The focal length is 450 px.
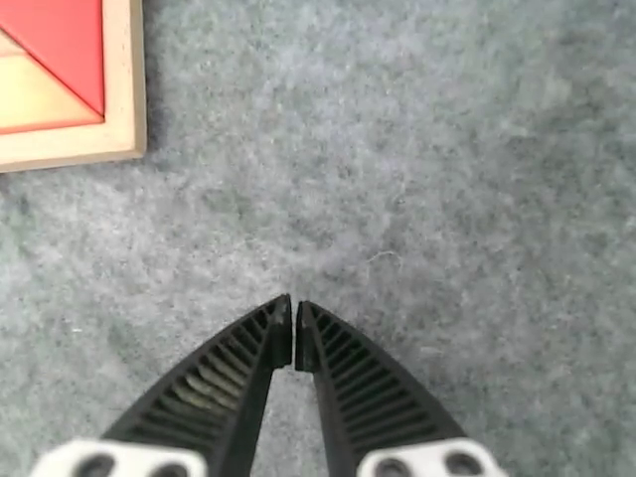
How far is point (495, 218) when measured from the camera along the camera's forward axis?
0.130m

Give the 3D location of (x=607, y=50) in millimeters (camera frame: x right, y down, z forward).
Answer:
(84, -52, 129)

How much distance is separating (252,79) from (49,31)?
0.065m

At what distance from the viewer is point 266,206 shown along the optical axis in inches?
5.41

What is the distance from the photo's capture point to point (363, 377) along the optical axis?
0.095 metres

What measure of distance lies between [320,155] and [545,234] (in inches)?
2.71

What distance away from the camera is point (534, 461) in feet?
0.411

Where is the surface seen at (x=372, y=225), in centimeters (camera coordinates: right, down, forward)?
(1.8, -0.2, 13.4)

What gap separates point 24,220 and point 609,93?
0.183 metres

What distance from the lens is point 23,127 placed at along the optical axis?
139 millimetres

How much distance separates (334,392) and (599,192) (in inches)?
3.78

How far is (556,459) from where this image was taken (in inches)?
4.91

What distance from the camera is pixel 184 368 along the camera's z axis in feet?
0.313

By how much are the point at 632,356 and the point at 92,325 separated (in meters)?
0.157

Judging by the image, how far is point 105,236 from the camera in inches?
5.62

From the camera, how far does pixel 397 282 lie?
0.435 ft

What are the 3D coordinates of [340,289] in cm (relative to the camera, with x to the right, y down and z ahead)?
(0.8, 1.7, 13.4)

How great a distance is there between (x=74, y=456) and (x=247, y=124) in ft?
0.327
